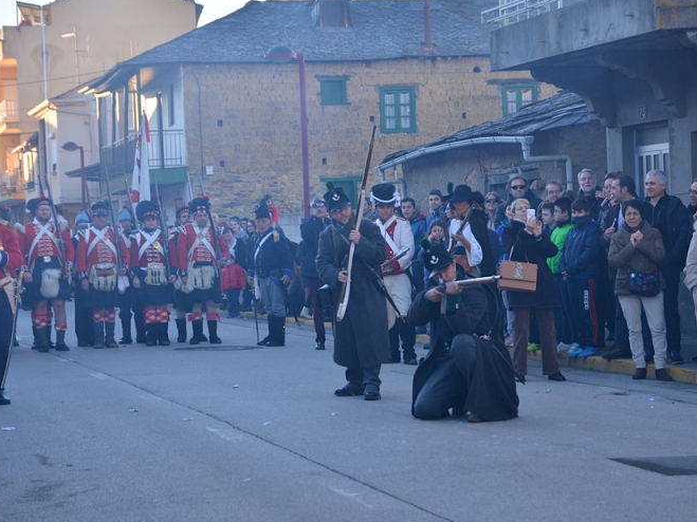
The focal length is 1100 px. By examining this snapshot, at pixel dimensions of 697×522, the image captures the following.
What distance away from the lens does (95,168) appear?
47.2 m

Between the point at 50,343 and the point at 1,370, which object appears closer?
the point at 1,370

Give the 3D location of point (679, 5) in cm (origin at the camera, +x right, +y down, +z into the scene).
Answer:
(384, -296, 1273)

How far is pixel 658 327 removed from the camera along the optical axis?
11.4 meters

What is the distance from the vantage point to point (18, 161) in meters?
73.8

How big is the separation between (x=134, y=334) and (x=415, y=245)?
692cm

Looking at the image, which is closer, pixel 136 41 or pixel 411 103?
pixel 411 103

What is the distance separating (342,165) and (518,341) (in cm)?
2665

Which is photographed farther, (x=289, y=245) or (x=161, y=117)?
(x=161, y=117)

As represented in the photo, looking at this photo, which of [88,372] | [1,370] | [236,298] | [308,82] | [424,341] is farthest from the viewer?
[308,82]

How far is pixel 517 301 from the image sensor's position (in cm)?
1155

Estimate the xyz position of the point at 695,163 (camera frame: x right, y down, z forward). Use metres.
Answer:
(4.63, -1.31, 14.63)

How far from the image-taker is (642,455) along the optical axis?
7.25m

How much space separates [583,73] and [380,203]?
5.55 meters

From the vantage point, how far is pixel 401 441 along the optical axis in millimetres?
8007

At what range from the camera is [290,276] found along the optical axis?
16.2 m

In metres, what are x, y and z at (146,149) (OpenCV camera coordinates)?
(-3.73, -2.06, 20.51)

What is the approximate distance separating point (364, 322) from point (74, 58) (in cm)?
5444

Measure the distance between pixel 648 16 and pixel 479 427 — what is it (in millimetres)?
6507

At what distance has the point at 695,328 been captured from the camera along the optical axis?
14.4 meters

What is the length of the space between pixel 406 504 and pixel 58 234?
11971mm

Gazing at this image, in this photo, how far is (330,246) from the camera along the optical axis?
1069 centimetres

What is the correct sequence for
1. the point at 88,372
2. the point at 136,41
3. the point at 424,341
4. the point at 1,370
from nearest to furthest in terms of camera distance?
the point at 1,370
the point at 88,372
the point at 424,341
the point at 136,41
